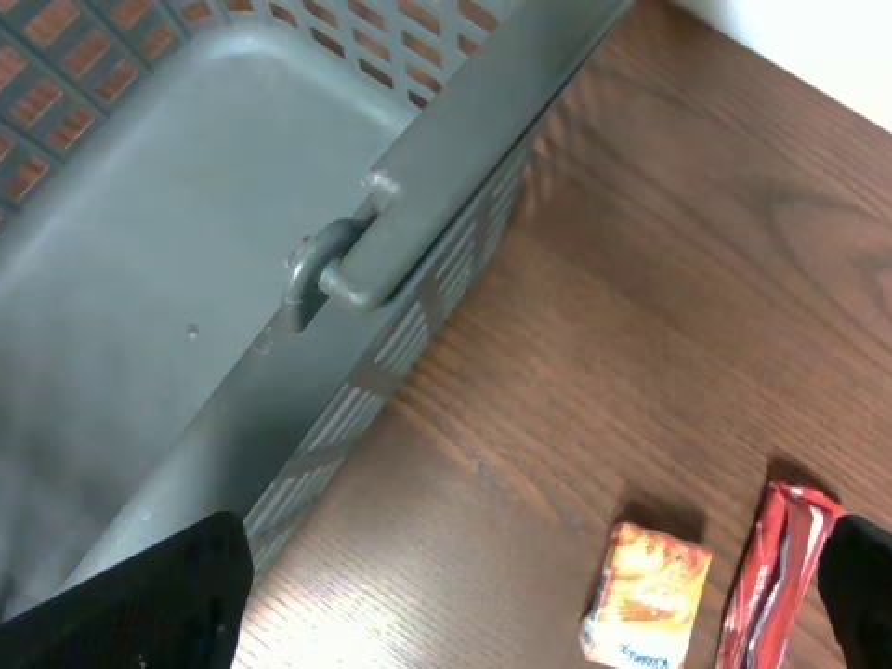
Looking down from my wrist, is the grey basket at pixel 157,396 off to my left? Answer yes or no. Yes.
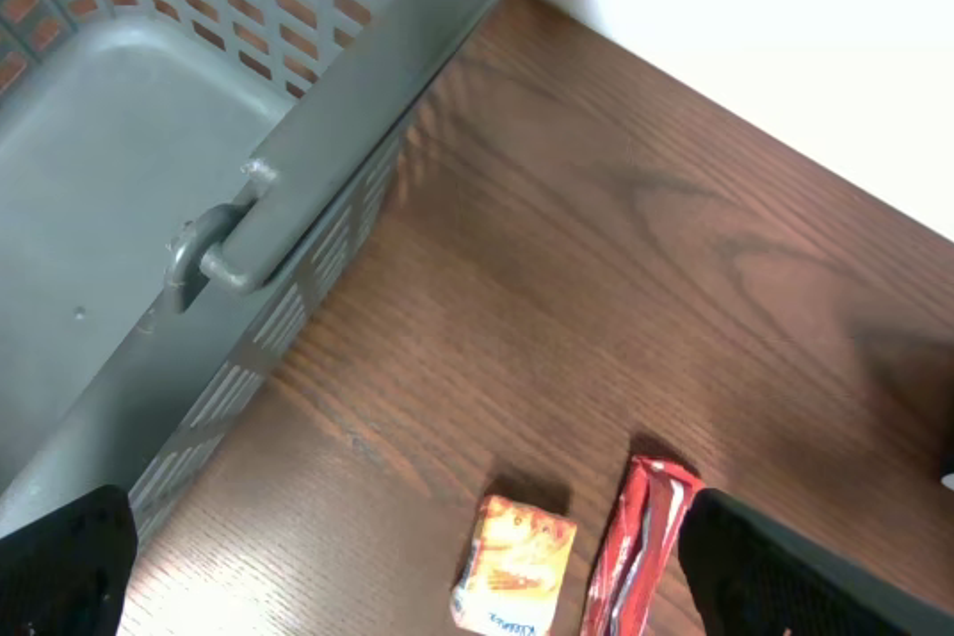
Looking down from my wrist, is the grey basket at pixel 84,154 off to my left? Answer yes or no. Yes.
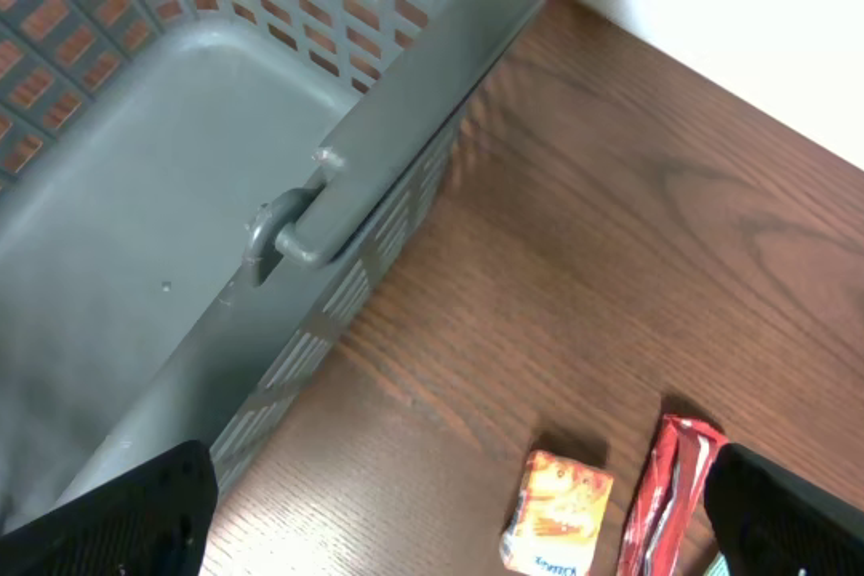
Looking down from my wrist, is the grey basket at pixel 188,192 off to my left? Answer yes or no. Yes.
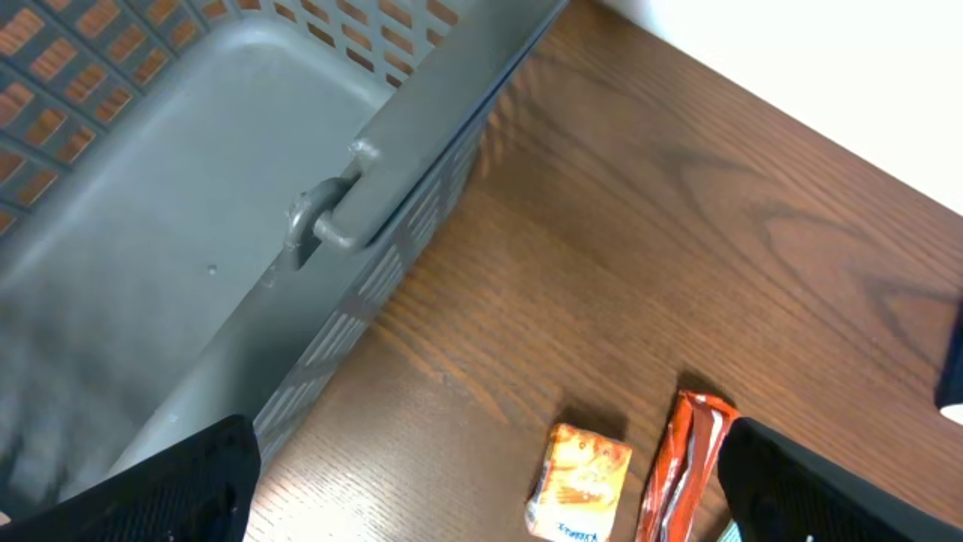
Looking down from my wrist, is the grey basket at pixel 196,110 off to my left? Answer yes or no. Yes.
